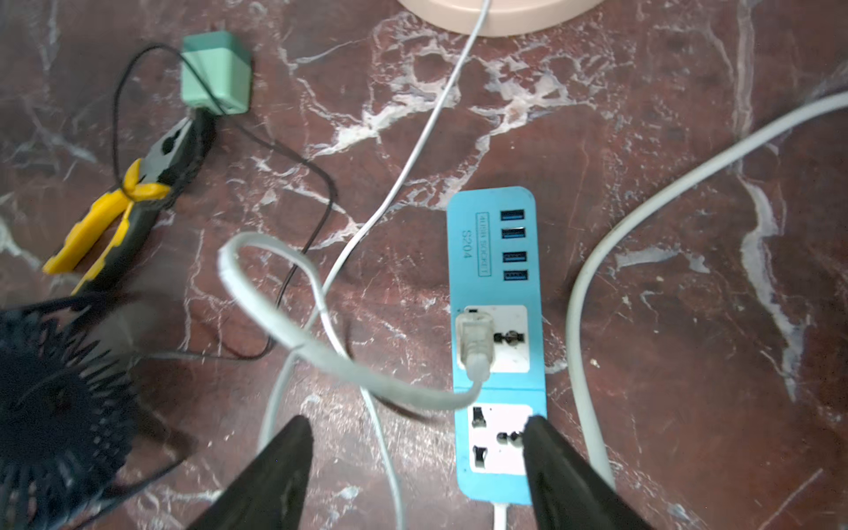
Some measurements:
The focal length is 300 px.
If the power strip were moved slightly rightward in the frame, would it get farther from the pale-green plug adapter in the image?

Yes

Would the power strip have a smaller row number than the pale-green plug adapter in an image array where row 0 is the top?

No

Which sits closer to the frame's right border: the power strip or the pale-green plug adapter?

The power strip

